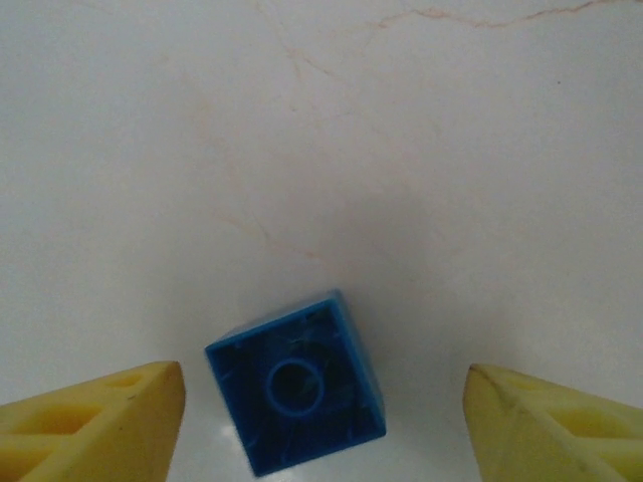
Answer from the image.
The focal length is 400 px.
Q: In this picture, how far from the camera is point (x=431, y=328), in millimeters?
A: 105 mm
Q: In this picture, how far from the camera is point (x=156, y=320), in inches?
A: 4.5 in
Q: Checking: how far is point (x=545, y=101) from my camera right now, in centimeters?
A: 10.0 cm
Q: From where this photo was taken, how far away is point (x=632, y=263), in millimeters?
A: 99 mm
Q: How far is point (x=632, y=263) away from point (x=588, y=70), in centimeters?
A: 5.0 cm
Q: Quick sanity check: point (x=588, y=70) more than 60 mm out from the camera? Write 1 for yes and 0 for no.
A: 1
